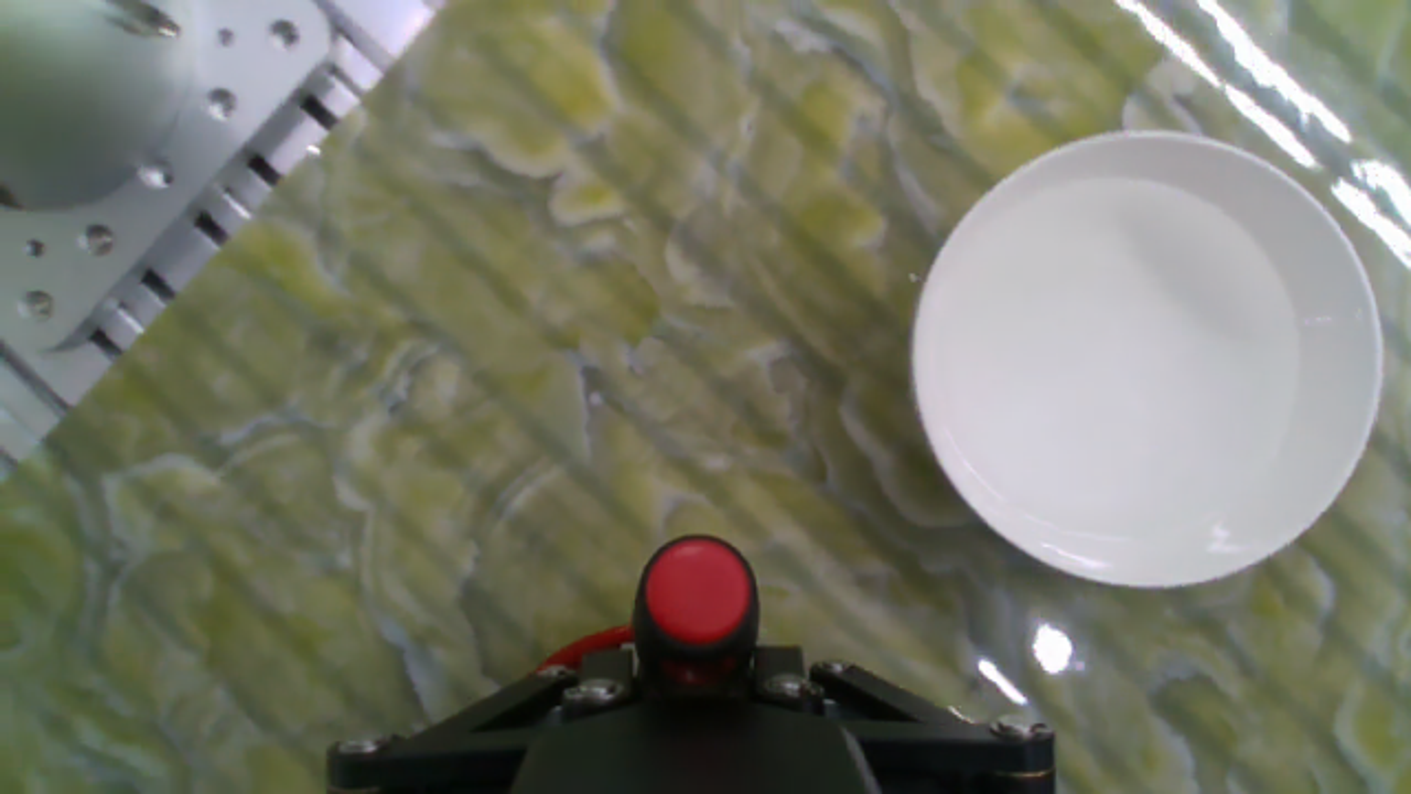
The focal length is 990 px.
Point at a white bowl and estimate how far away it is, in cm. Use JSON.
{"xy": [1149, 340], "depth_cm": 45.6}
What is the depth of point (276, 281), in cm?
50.0
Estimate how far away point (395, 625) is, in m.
0.499
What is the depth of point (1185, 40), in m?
0.473
